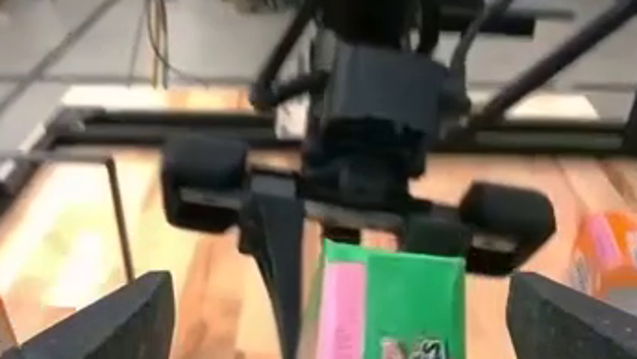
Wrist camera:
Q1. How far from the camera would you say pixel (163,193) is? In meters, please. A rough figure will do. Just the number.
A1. 0.28

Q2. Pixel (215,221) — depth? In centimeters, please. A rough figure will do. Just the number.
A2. 31

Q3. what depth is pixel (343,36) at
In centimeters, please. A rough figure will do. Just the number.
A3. 30

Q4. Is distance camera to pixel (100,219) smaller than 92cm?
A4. Yes

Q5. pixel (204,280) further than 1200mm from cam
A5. No

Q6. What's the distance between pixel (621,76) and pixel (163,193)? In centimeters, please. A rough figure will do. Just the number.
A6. 325

